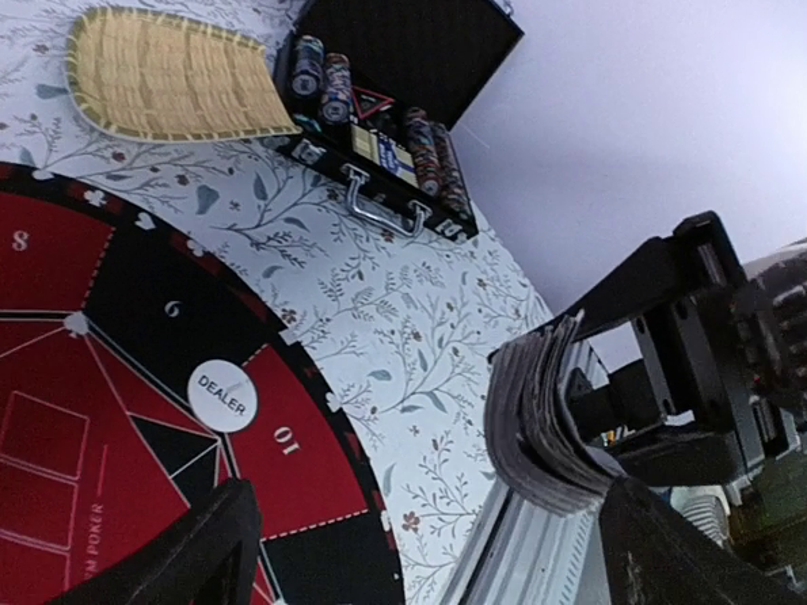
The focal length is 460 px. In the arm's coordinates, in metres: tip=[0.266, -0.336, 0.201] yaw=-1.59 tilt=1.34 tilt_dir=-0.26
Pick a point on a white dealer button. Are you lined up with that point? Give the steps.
White dealer button: at (221, 395)
Going straight down, the gripper lands at: (172, 553)
Gap right in the picture ≈ 0.003 m
Gap up in the picture ≈ 0.102 m
Picture right, in the arm's axes = (cos(yaw), sin(yaw)) = (cos(-1.59), sin(-1.59)) = (-0.019, -1.000)
Picture up, in the arm's axes = (-sin(yaw), cos(yaw)) = (1.000, -0.019)
Move = gap right × picture right + gap up × picture up = 0.003 × (-0.019, -1.000) + 0.102 × (1.000, -0.019) = (0.102, -0.005) m
Target = tip + move = (0.266, -0.336) + (0.102, -0.005) = (0.368, -0.341) m
Length of the move = √(0.102² + (-0.005)²) = 0.102 m
Lined up (within 0.02 m)? 0.102 ≥ 0.02, so no
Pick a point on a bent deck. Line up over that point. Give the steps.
Bent deck: at (556, 415)
Going straight down, the gripper lands at: (172, 553)
Gap right in the picture ≈ 0.023 m
Gap up in the picture ≈ 0.023 m
Picture right, in the arm's axes = (cos(yaw), sin(yaw)) = (cos(-1.59), sin(-1.59)) = (-0.019, -1.000)
Picture up, in the arm's axes = (-sin(yaw), cos(yaw)) = (1.000, -0.019)
Move = gap right × picture right + gap up × picture up = 0.023 × (-0.019, -1.000) + 0.023 × (1.000, -0.019) = (0.023, -0.023) m
Target = tip + move = (0.266, -0.336) + (0.023, -0.023) = (0.289, -0.359) m
Length of the move = √(0.023² + (-0.023)²) = 0.033 m
Lined up before moving (within 0.02 m)? 0.033 ≥ 0.02, so no
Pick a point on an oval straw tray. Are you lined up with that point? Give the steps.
Oval straw tray: at (170, 76)
Going straight down, the gripper lands at: (172, 553)
Gap right in the picture ≈ -0.156 m
Gap up in the picture ≈ 0.334 m
Picture right, in the arm's axes = (cos(yaw), sin(yaw)) = (cos(-1.59), sin(-1.59)) = (-0.019, -1.000)
Picture up, in the arm's axes = (-sin(yaw), cos(yaw)) = (1.000, -0.019)
Move = gap right × picture right + gap up × picture up = -0.156 × (-0.019, -1.000) + 0.334 × (1.000, -0.019) = (0.337, 0.150) m
Target = tip + move = (0.266, -0.336) + (0.337, 0.150) = (0.603, -0.186) m
Length of the move = √(0.337² + 0.150²) = 0.369 m
Lined up (within 0.02 m)? 0.369 ≥ 0.02, so no
